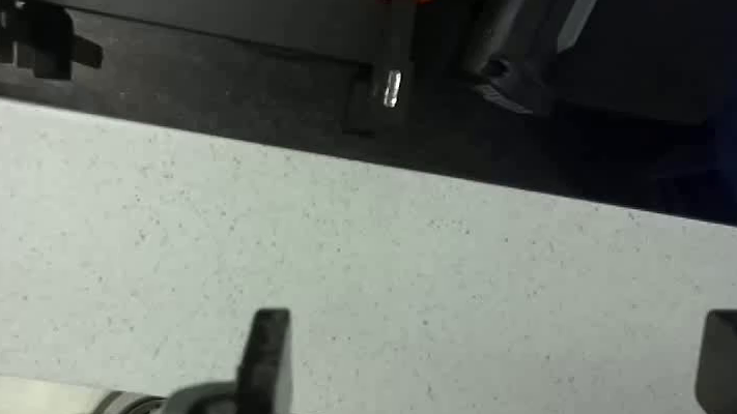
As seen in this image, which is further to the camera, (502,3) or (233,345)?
(233,345)

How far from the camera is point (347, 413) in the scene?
44.0 cm

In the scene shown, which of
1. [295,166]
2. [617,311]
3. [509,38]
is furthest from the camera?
[617,311]

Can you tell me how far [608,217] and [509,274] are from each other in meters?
0.07

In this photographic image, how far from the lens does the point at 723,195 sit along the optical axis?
0.69 meters

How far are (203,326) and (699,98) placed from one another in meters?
0.31

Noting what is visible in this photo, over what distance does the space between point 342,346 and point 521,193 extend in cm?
13.5

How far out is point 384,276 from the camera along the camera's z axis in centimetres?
43.3

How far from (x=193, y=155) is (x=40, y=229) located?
9.2 cm

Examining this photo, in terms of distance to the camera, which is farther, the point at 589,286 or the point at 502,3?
the point at 589,286

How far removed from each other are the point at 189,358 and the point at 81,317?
64 millimetres

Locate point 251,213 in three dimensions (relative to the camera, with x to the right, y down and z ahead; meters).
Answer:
(-0.065, 0.004, 0.421)

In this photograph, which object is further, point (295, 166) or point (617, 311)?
point (617, 311)

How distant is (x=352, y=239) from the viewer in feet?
1.41

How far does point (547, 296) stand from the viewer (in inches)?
17.49

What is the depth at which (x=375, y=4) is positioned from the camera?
16.35 inches

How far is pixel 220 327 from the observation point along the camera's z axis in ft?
1.40

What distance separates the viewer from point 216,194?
41.8cm

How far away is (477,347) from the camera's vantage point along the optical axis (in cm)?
44.4

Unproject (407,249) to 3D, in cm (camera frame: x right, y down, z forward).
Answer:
(2.2, 2.5, 43.2)

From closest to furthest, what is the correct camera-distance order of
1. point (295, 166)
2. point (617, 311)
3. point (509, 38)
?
point (509, 38) → point (295, 166) → point (617, 311)

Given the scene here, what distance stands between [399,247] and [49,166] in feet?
0.65

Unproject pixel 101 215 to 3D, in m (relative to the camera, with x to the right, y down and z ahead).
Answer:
(-0.147, 0.005, 0.413)
